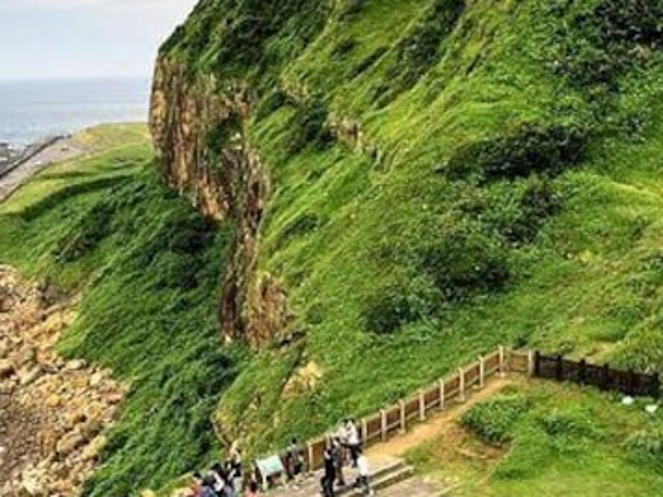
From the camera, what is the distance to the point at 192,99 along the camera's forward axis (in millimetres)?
77723

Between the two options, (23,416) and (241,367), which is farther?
(23,416)

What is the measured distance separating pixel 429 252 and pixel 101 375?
1162 inches

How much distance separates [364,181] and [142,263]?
28.1 metres

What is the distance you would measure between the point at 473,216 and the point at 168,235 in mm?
37188

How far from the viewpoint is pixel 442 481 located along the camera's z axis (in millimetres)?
25293

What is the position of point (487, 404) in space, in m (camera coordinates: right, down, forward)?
(3.82, 3.88, 27.77)

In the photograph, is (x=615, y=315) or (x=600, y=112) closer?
(x=615, y=315)

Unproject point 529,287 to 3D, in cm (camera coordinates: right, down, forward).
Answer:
(602, 121, 3449)

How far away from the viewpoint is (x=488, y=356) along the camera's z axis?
29766mm

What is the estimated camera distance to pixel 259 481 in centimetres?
2520

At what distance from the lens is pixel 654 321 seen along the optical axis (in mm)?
29557

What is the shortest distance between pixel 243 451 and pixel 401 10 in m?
36.0

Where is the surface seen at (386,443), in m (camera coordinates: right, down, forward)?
(1.33, 4.81, 27.33)

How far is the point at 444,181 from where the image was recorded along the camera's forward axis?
3947cm

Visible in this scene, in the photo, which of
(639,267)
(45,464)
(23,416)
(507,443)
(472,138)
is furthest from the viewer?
(23,416)

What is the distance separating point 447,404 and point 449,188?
38.9ft

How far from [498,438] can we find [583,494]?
10.4 feet

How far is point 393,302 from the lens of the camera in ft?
115

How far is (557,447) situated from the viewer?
2591 centimetres

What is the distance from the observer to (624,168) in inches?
1552

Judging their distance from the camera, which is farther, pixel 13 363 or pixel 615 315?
pixel 13 363

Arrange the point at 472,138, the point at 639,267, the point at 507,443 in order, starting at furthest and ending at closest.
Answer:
1. the point at 472,138
2. the point at 639,267
3. the point at 507,443
